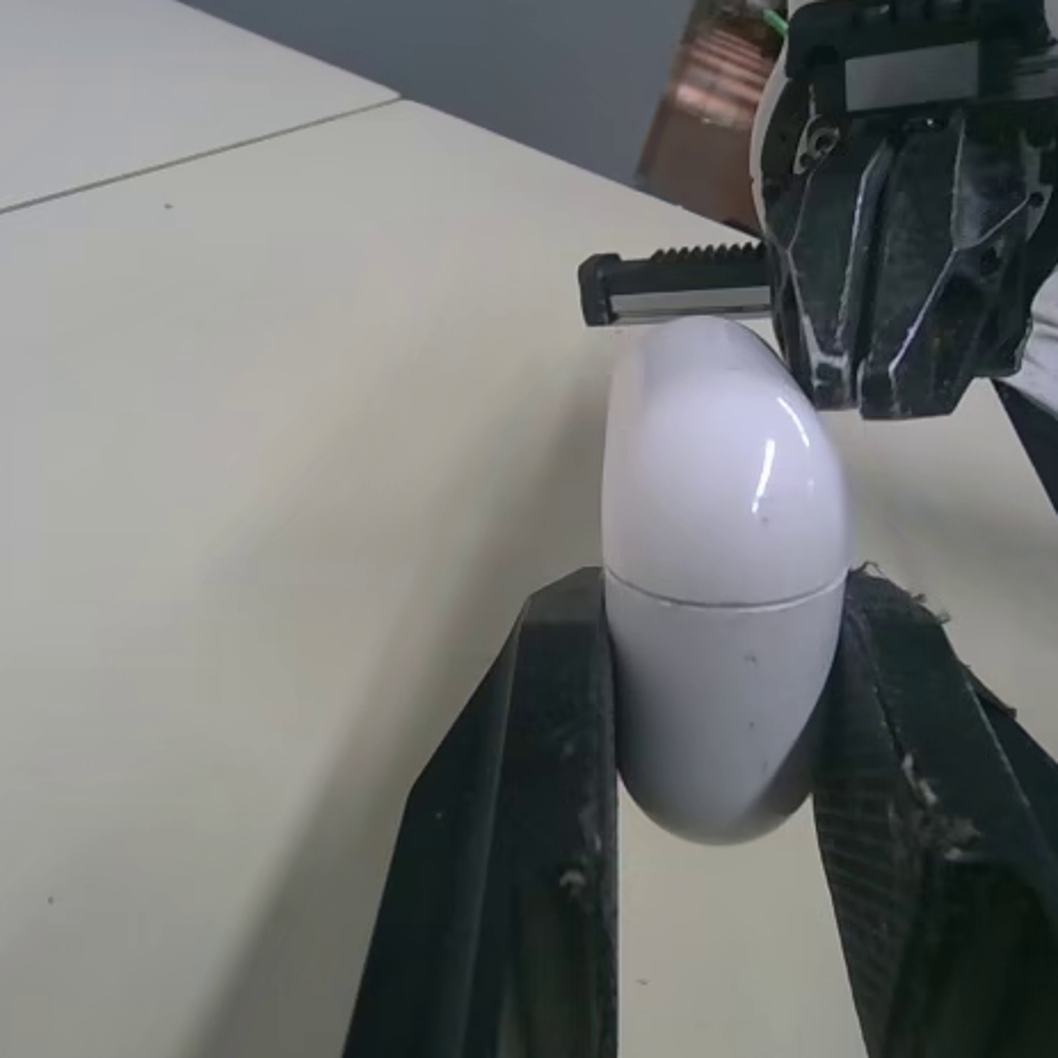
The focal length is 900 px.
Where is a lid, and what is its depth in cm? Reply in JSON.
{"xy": [725, 453], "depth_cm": 7.0}
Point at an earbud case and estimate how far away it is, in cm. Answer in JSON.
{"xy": [725, 656], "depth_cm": 6.9}
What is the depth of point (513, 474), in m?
0.257
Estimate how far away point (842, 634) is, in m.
0.075
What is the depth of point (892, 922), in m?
0.064
